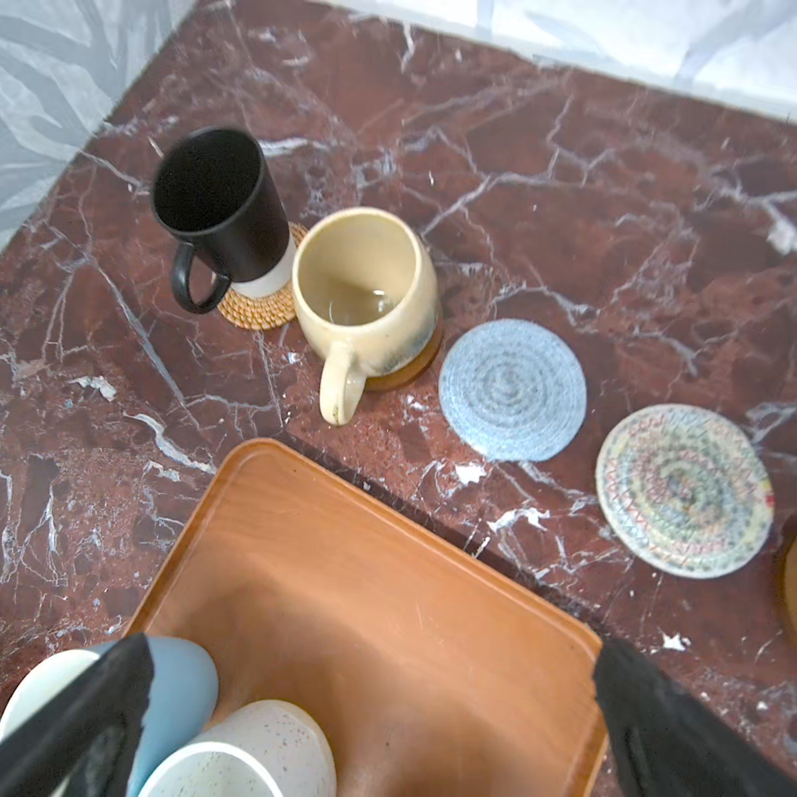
Locate a blue-grey and estimate the distance from the camera (m). (513, 389), 0.341 m
Find the rattan coaster. Give the pixel, then the depth in m. (261, 307), 0.406 m
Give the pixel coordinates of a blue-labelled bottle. I don't see any blue-labelled bottle in this image.
